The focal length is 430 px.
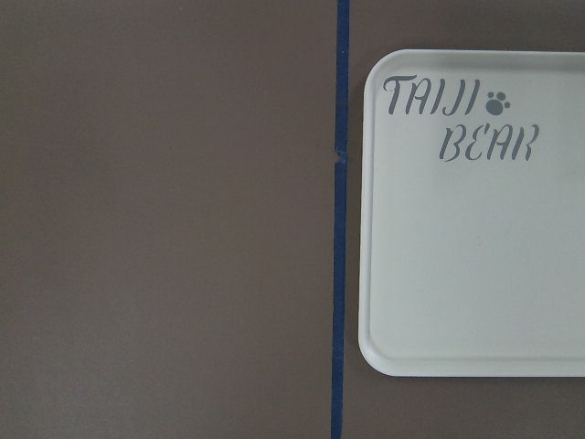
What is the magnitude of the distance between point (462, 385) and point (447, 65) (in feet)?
0.891

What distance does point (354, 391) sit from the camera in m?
0.372

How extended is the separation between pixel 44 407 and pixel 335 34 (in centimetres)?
40.7

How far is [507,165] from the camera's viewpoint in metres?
0.352

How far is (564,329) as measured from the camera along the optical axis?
1.196 ft

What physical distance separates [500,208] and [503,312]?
89 millimetres

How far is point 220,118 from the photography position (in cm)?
35.0

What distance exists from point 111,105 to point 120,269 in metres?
0.137

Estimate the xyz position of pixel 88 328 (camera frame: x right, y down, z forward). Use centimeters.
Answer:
(-17.7, 9.2, 36.7)

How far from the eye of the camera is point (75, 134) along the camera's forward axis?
1.156ft

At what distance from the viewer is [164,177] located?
35.5 centimetres

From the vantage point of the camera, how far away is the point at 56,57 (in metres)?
0.346

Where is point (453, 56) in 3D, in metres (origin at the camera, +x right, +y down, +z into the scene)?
(0.128, -0.132, 0.339)

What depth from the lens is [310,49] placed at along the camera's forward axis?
1.131 ft

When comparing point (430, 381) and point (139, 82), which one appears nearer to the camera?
point (139, 82)

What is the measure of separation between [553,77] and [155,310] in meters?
0.383

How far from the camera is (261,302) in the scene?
36.5 centimetres

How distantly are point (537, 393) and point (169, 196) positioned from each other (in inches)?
14.24

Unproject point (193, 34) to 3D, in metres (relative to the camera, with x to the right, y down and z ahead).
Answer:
(-0.081, -0.152, 0.344)
